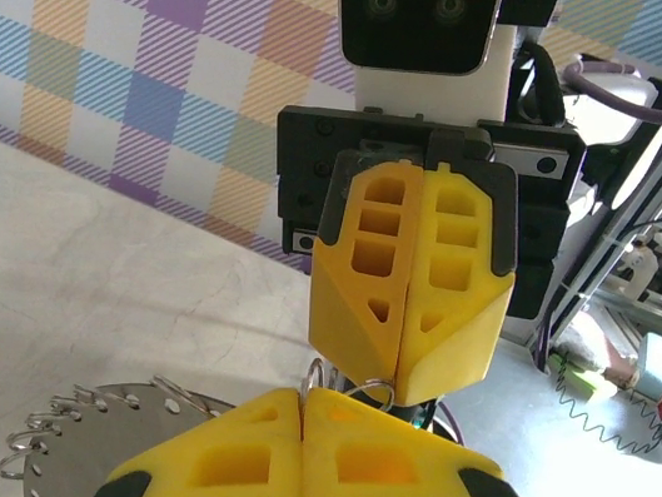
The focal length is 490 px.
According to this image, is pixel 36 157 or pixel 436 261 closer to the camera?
pixel 436 261

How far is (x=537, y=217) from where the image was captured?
17.2cm

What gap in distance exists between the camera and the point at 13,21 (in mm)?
720

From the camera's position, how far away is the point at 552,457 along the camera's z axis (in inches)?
23.08

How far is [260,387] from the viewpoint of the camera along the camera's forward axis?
502 mm

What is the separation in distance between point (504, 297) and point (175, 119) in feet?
2.376

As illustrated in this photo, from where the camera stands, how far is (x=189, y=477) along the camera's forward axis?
6.4 cm

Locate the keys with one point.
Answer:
(68, 481)

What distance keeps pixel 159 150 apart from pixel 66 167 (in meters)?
0.180

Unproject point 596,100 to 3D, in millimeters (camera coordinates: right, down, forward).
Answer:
(177, -99, 335)

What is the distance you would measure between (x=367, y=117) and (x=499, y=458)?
1.650ft

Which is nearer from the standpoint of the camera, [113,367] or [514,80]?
[514,80]

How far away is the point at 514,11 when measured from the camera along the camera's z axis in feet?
0.444

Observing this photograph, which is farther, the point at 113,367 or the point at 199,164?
the point at 199,164

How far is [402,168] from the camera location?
0.465ft

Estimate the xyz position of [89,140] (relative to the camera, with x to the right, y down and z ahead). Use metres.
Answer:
(-0.402, -0.179, 0.783)

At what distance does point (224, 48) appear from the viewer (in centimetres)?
69.7

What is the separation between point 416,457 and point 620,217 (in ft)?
2.390
